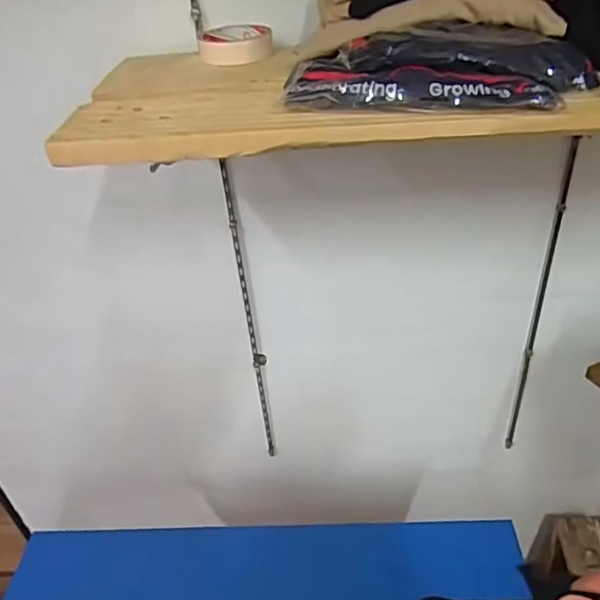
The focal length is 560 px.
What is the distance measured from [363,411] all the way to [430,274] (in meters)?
0.358

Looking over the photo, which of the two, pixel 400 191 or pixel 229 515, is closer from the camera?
pixel 400 191

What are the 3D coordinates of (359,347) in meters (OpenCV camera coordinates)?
(0.118, 0.094, 1.116)

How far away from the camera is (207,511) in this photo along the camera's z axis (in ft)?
4.411

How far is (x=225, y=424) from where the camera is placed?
118.6 centimetres

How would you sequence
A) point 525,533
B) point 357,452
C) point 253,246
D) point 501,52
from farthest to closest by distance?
point 525,533, point 357,452, point 253,246, point 501,52

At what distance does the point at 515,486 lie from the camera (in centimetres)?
140.0

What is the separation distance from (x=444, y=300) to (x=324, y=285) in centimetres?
22.3

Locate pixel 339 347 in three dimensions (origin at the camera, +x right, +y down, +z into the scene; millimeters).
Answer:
(79, 94, 1116)

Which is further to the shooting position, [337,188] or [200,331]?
[200,331]

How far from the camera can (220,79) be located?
1.974 feet

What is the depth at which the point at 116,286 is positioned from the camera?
3.318ft

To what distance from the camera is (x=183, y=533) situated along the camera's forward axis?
87.8cm

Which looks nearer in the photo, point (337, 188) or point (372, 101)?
point (372, 101)

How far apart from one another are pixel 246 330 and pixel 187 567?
39.2cm

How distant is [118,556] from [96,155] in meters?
0.610

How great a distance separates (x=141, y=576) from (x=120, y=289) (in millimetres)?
474

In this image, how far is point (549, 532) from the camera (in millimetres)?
1348

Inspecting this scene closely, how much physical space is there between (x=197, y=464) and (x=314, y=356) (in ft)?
1.319

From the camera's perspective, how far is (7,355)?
3.919 feet

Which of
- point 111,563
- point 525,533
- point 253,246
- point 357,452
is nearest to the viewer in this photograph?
point 111,563

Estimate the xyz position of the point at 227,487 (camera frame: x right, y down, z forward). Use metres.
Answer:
(-0.170, 0.437, 1.305)

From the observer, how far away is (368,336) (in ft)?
3.607
